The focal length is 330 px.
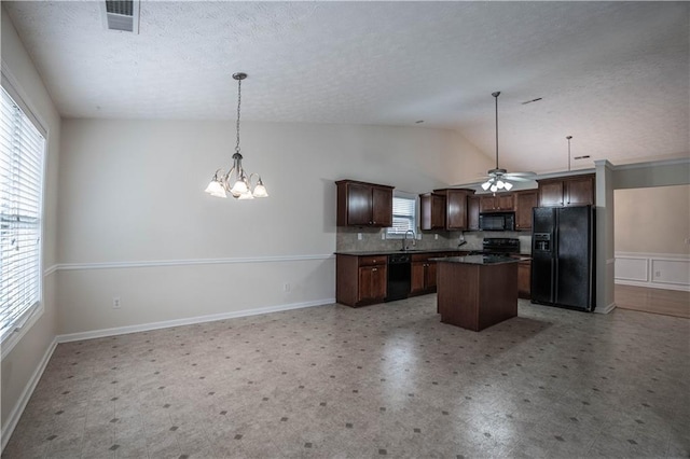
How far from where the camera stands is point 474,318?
4.22 meters

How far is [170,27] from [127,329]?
3.50 meters

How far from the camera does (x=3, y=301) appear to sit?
7.09 feet

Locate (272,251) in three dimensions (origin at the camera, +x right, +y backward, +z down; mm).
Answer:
(-1141, -5133, 347)

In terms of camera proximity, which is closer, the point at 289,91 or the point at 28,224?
the point at 28,224

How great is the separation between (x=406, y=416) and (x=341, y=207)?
3861 mm

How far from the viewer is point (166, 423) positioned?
7.24 ft

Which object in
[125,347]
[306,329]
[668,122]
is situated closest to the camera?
[125,347]

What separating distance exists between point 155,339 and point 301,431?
8.40ft

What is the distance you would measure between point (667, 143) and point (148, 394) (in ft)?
31.1

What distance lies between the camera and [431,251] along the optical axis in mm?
6613

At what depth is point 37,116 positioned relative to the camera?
272cm

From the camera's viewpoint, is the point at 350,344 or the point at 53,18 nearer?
the point at 53,18

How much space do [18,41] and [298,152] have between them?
344 centimetres

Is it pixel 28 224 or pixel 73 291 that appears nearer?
pixel 28 224

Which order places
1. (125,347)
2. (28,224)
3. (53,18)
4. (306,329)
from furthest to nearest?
(306,329)
(125,347)
(28,224)
(53,18)

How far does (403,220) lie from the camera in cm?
697

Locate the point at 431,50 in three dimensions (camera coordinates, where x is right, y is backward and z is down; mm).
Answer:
(870, -3279, -1799)

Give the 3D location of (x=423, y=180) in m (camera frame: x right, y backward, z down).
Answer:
(1.72, -7.22, -1.08)

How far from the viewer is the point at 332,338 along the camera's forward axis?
154 inches

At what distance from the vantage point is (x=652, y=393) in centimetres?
265

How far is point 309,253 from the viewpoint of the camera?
5527 millimetres

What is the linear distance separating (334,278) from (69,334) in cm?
365
